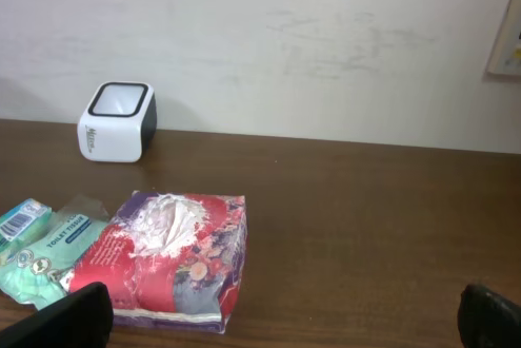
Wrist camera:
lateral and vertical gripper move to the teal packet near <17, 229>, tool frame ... Left: 0.231 metres and down: 0.094 metres.
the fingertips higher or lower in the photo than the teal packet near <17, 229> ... Lower.
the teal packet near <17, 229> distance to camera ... 0.296 metres.
